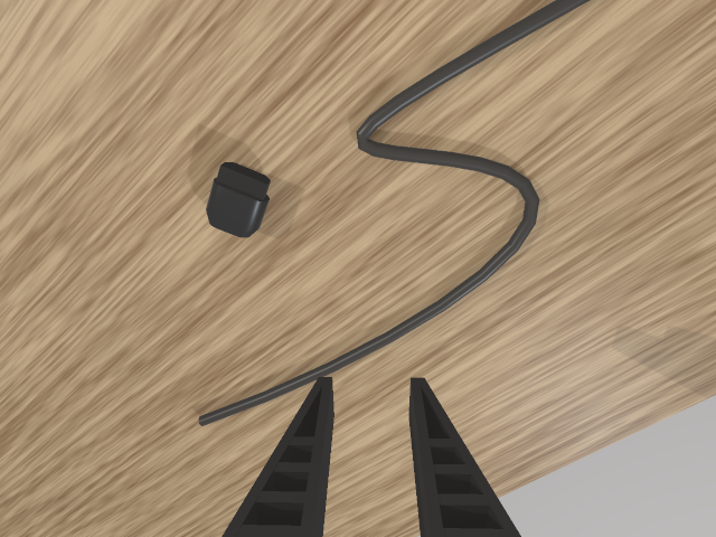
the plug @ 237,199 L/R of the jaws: left
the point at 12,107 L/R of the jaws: left
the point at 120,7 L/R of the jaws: left
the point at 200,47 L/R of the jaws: left
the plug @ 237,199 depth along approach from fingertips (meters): 0.107
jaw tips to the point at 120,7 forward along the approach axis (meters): 0.124
